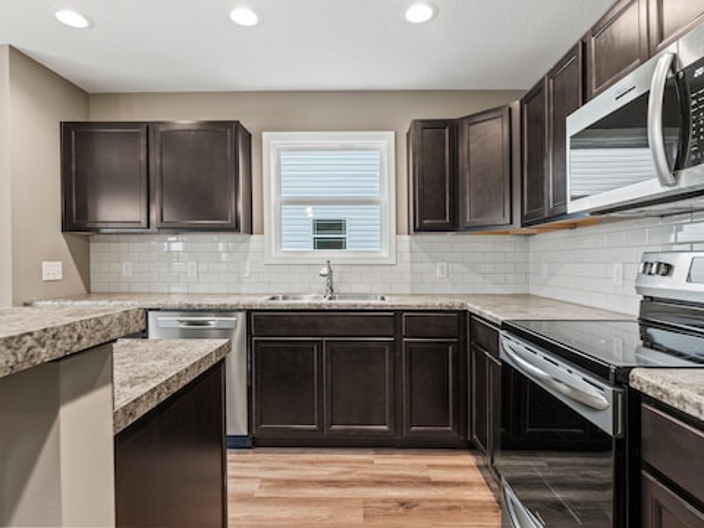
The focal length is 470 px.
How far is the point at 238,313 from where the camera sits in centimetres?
288

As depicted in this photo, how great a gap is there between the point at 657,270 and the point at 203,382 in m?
1.75

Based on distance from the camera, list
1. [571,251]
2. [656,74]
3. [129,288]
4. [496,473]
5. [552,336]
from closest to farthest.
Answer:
[656,74] → [552,336] → [496,473] → [571,251] → [129,288]

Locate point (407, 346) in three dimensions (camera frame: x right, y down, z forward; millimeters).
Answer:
(336, 508, 2856)

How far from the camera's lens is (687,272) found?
1704mm

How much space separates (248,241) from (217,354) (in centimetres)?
232

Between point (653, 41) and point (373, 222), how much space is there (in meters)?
2.21

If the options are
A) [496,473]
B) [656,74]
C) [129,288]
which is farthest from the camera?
[129,288]

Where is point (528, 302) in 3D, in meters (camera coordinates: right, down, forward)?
(1.08, 0.24, 2.85)

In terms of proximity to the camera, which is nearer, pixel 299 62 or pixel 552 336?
pixel 552 336

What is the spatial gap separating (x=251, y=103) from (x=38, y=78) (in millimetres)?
1361

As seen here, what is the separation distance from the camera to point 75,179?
10.5 feet

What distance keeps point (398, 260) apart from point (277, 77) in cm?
155

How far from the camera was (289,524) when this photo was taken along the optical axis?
2.12m

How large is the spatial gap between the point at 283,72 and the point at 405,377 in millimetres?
2151

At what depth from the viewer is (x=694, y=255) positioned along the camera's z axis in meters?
1.68

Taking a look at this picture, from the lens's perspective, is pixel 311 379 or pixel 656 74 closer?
pixel 656 74

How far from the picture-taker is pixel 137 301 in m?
2.97

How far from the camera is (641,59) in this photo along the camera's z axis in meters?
1.57

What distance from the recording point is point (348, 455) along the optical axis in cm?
283

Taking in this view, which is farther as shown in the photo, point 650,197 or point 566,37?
point 566,37

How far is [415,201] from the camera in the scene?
3.14 m

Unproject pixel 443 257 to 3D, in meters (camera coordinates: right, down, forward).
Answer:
(0.68, -0.05, 3.49)
